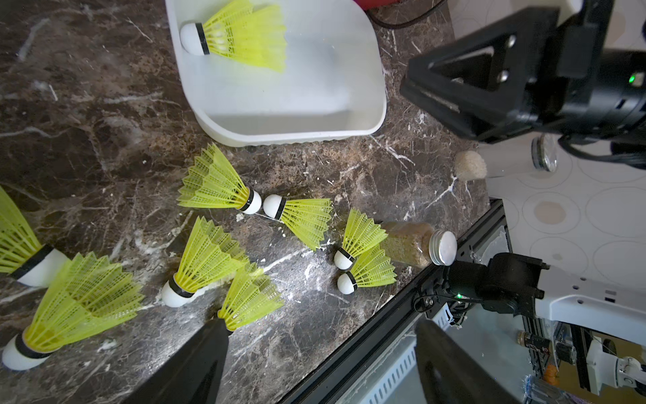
* **forward distance from the gripper tips along the gripper's pointing direction to the spice jar at 418,246:** 18.1 centimeters
* **forward distance from the gripper tips along the gripper's pointing direction to the shuttlecock at 93,296:** 7.9 centimeters
* **the shuttlecock at 93,296 lateral side relative to the gripper:** left
* **the spice jar at 418,246 lateral side relative to the gripper:** right
